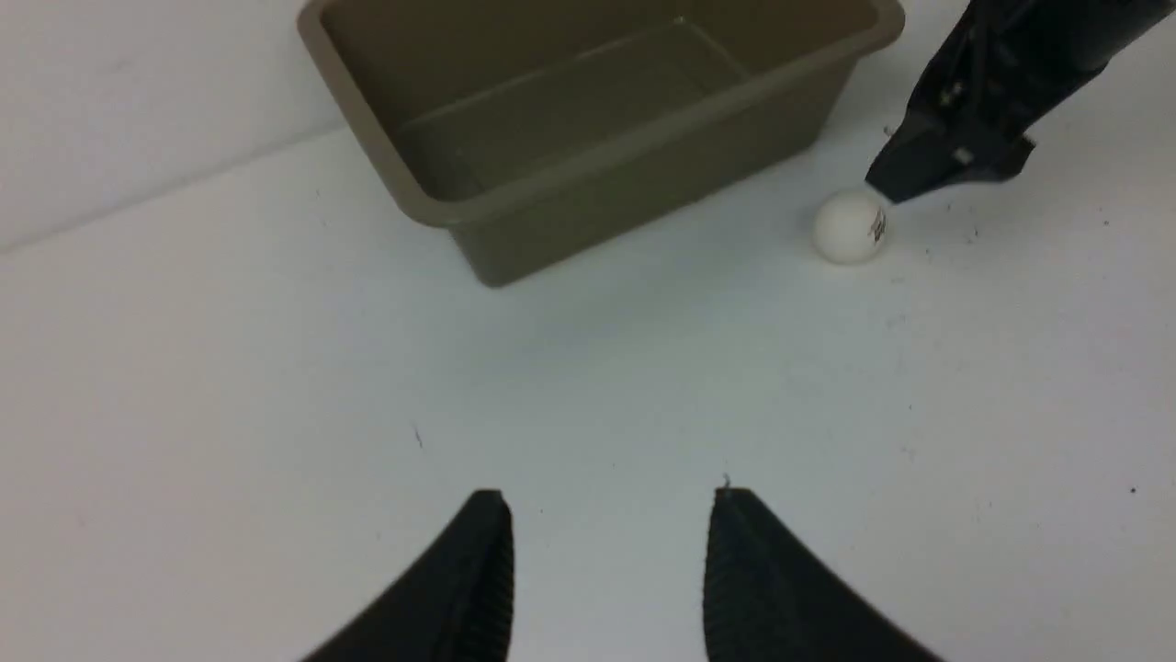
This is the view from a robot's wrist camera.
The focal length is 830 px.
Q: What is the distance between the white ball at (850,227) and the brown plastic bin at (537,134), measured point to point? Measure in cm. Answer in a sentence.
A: The vector from the white ball at (850,227) to the brown plastic bin at (537,134) has a length of 21.5 centimeters.
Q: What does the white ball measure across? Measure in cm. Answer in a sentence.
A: A gripper closing on the white ball needs an opening of about 3.9 centimeters.
